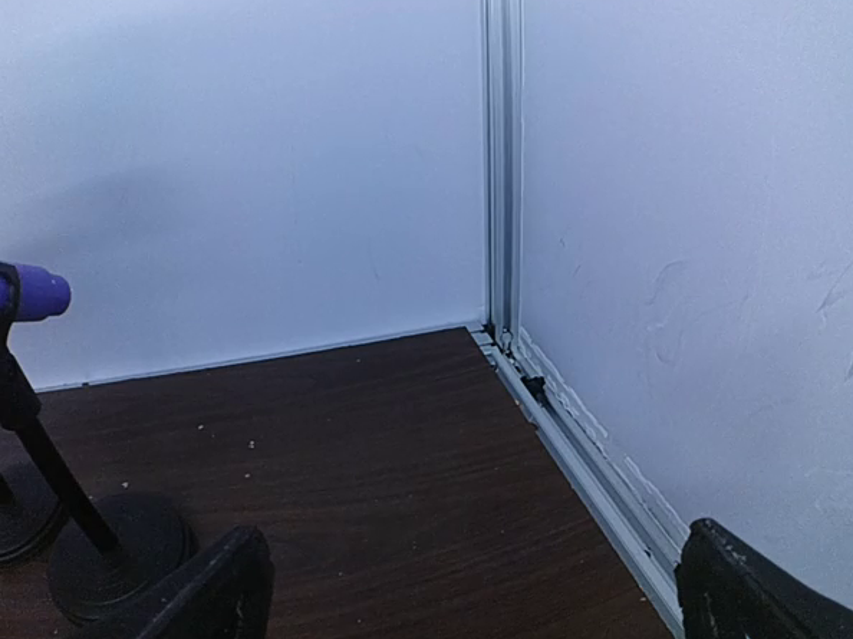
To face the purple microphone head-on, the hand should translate 7 inches left and 1 inch up.
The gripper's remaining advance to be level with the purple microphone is 3 inches.
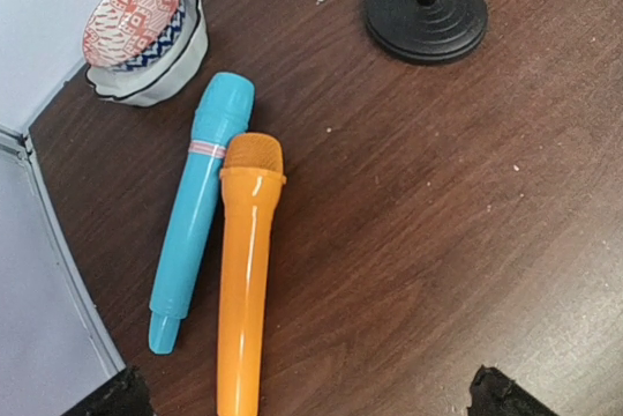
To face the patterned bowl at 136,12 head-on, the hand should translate 7 inches left and 5 inches up.
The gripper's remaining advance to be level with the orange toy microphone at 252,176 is 7 inches.
